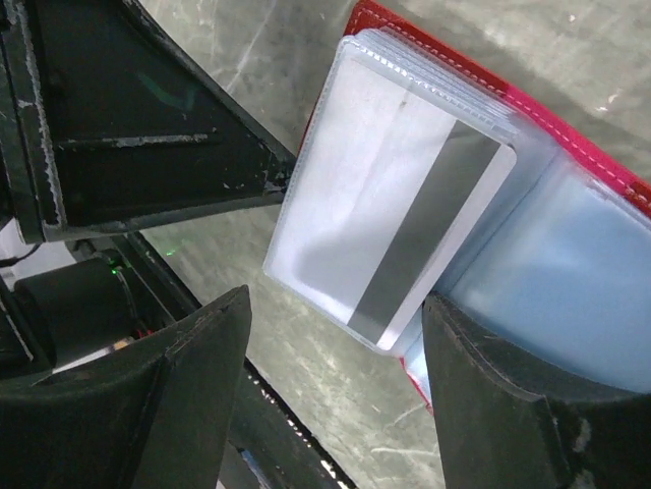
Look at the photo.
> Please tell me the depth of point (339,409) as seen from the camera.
Approx. 219 mm
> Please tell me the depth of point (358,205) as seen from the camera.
Approx. 141 mm
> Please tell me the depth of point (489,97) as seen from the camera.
Approx. 122 mm
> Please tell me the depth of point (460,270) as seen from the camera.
Approx. 139 mm
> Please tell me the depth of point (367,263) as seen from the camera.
Approx. 146 mm
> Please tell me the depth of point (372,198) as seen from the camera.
Approx. 137 mm
